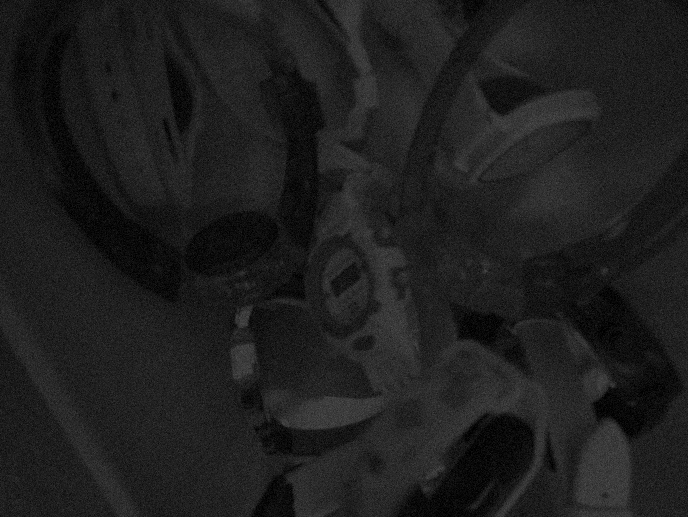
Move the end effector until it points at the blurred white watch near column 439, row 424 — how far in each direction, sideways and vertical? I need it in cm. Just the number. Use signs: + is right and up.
[1.9, 3.2]
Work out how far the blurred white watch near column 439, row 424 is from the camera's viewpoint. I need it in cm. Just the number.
7.1
